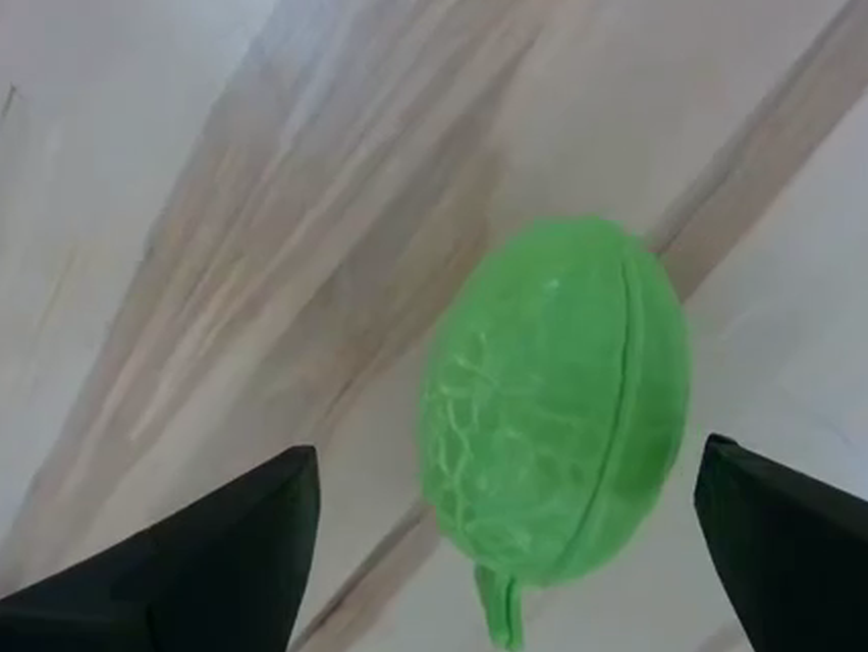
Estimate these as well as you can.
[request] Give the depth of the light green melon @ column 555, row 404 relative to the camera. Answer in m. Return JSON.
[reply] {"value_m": 0.10}
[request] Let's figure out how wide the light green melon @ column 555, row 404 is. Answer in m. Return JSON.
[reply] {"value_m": 0.06}
